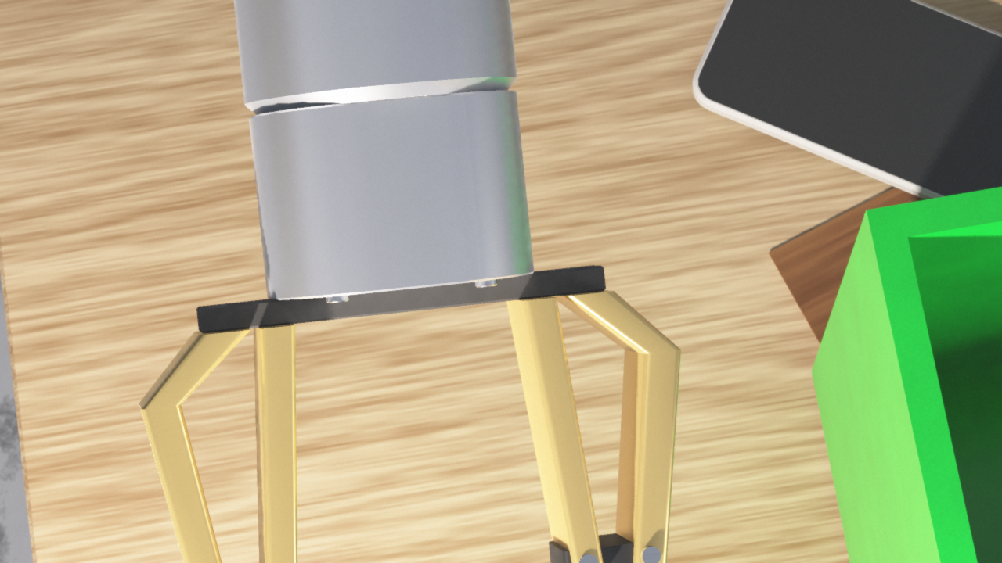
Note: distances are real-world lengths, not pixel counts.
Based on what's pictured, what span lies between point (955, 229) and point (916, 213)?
1.2 cm

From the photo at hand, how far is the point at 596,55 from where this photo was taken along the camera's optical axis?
3.237 feet

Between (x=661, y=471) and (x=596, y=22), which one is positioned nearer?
(x=661, y=471)

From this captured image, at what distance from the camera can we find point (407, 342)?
3.155ft

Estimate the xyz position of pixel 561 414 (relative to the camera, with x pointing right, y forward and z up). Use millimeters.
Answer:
(14, 587, -31)

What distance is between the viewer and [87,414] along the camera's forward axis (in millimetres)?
961

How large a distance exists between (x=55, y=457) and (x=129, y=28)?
17.2 centimetres

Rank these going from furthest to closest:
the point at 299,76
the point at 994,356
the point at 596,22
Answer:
the point at 596,22 → the point at 994,356 → the point at 299,76

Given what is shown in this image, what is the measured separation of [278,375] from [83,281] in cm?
41.3

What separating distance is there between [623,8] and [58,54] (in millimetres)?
222

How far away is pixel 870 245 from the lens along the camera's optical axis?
74.0 cm

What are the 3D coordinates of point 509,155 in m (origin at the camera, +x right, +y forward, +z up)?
(0.002, 0.578, 0.029)

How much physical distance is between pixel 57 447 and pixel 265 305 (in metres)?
0.395

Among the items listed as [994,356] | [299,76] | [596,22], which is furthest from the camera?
[596,22]

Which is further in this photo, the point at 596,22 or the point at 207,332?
the point at 596,22

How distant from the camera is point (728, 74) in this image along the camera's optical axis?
972 mm

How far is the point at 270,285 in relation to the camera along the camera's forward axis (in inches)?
22.95

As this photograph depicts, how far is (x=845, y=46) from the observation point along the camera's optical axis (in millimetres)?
972

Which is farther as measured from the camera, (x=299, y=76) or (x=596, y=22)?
(x=596, y=22)

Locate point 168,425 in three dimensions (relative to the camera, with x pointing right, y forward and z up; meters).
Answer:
(-0.075, 0.573, -0.033)

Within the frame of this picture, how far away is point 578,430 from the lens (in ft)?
1.931

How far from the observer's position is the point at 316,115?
1.855ft

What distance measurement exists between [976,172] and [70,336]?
350mm
